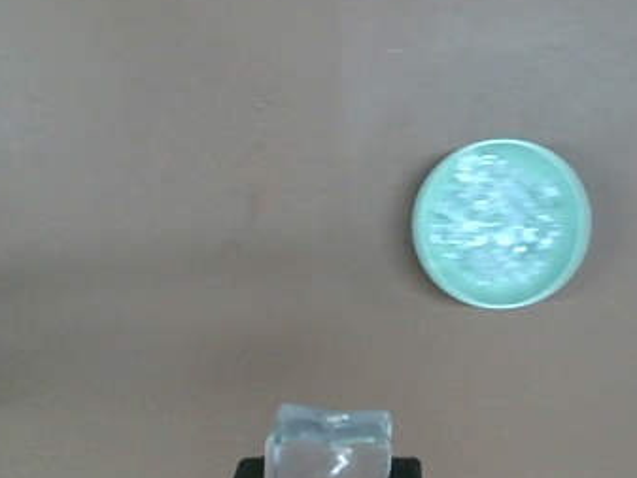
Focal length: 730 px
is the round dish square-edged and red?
no, it's round and mint green

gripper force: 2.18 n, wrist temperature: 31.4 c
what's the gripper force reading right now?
the gripper force is reading 2.18 n.

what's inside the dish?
a bunch of shiny, clear-looking bits

If I drew a straight line from the surface at x=486, y=418 to the point at x=329, y=477, how long would it be? No need to be exact.
21 inches

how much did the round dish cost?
can't tell the price from a photo.

